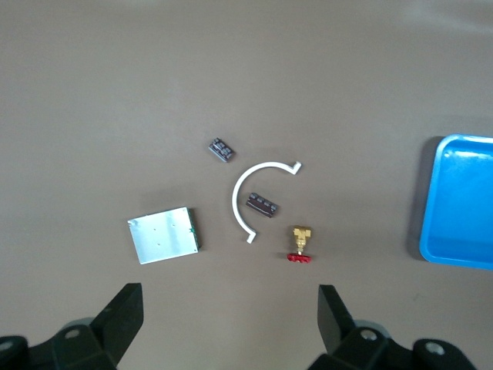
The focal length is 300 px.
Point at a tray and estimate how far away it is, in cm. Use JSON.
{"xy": [457, 223], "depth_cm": 62.6}
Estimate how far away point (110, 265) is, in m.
0.67
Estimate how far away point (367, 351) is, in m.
0.10
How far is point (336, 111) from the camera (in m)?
0.62
